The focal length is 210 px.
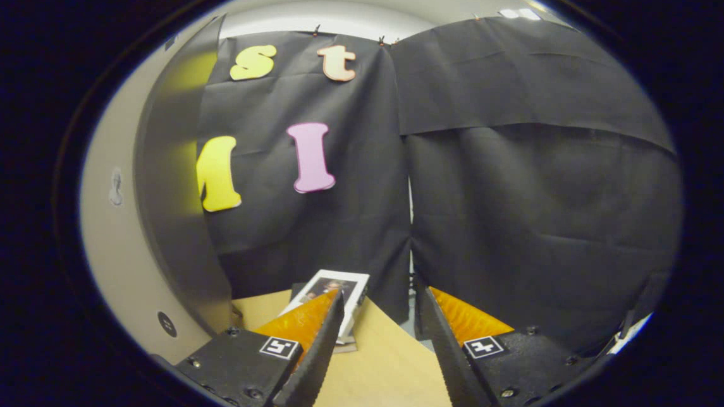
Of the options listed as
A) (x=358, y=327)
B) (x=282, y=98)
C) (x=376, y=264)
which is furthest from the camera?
(x=376, y=264)

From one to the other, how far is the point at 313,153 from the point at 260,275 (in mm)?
501

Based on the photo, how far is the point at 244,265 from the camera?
558 mm

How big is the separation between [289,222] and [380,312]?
42.2 cm

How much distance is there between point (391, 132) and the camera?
32.58 inches

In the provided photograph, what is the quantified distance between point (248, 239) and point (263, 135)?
0.40 meters

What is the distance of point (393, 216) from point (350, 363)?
662 mm

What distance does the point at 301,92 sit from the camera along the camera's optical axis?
0.69 m

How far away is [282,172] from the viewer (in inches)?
24.86

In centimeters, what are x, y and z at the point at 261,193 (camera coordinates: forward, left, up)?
(59.9, 32.3, 4.1)

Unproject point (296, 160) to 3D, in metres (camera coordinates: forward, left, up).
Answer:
(0.652, 0.223, 0.164)

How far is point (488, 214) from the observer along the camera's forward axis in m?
0.64

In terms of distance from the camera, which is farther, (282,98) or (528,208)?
(282,98)

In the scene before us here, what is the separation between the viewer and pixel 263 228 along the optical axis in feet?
1.95

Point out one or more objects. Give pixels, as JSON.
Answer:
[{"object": "desk", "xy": [385, 373]}]

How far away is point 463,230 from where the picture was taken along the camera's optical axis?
2.435ft

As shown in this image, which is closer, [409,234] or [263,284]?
[263,284]

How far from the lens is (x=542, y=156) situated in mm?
457
